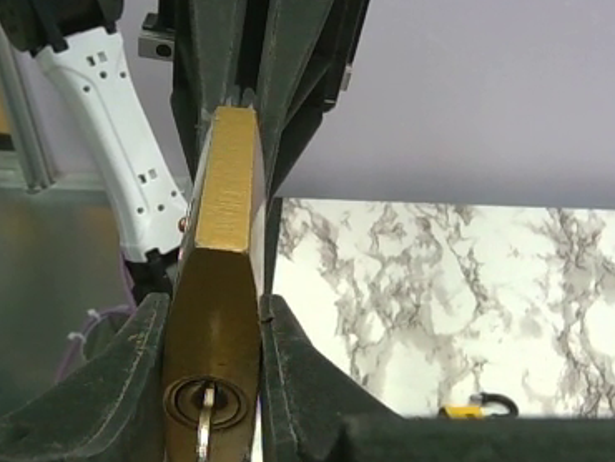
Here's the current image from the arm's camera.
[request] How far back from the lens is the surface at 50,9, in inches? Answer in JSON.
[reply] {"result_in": 18.8}
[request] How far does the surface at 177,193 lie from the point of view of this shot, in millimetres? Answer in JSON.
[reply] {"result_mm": 563}
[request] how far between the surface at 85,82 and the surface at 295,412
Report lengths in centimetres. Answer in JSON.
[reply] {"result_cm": 48.1}
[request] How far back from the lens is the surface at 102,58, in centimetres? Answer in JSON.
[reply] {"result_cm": 51.3}
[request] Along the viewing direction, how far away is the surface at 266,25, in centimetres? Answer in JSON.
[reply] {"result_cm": 19.5}
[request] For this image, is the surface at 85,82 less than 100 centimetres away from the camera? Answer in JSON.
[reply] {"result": true}
